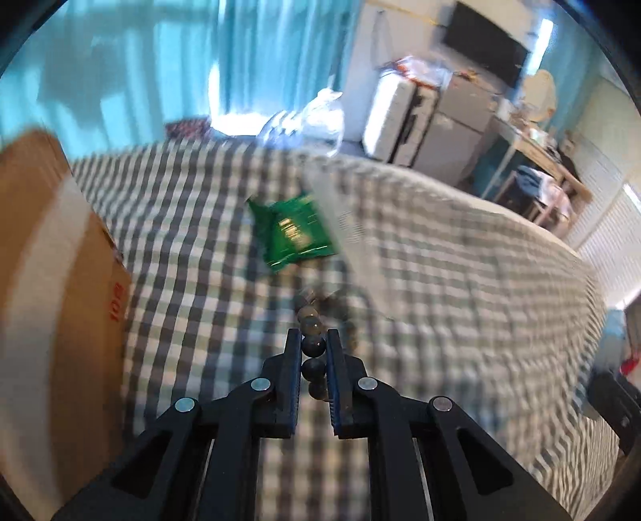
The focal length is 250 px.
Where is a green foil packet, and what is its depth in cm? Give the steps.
Position in the image: (290, 230)
Endpoints: (258, 236), (318, 217)
Size in the image = √((318 - 258)² + (236 - 217)²) = 63 px
True size ≈ 5.3 cm
Depth = focal length · true size / size in the image = 250 · 5.3 / 63 = 21.0 cm
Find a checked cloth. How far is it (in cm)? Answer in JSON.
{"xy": [497, 328], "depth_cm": 19.3}
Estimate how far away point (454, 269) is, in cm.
22.4
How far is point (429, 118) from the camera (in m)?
1.099
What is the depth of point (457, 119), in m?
1.060
